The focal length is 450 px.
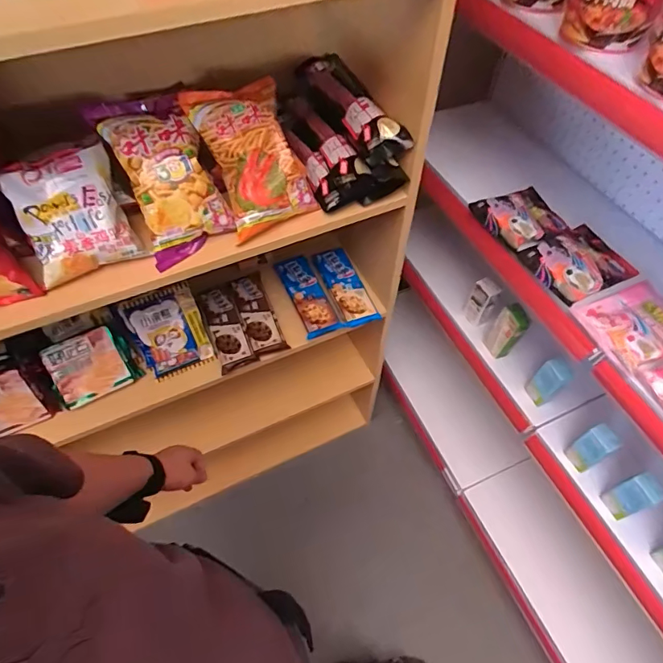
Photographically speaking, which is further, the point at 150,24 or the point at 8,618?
the point at 150,24

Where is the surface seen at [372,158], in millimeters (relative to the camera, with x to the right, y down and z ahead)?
(60, -254, 669)

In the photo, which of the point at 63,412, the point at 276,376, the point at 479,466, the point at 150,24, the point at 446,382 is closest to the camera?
the point at 150,24

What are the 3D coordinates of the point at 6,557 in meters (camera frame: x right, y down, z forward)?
(-0.152, 0.106, 0.213)

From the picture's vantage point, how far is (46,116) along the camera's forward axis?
31.95 inches

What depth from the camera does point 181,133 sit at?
62.9 centimetres

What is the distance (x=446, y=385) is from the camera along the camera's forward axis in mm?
1543

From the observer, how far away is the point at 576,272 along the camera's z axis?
0.766 m

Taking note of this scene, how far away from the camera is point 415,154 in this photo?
693 millimetres

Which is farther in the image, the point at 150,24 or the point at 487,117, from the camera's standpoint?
the point at 487,117

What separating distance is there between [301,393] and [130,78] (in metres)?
0.761

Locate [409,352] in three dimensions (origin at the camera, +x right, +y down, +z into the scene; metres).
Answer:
(0.276, 0.075, 1.602)

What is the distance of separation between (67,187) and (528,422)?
93.9 centimetres

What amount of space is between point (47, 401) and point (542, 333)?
3.257ft

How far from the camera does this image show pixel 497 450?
137.8 centimetres

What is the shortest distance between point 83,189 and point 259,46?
0.499 metres

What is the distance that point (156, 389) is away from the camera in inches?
35.26

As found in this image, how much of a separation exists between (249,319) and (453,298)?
1.616ft

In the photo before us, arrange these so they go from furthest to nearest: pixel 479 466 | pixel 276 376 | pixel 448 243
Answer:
pixel 479 466
pixel 276 376
pixel 448 243

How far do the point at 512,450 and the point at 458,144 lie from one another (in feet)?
2.907

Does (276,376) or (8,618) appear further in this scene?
(276,376)

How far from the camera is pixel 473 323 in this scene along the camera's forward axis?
109.3cm

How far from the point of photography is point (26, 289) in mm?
600
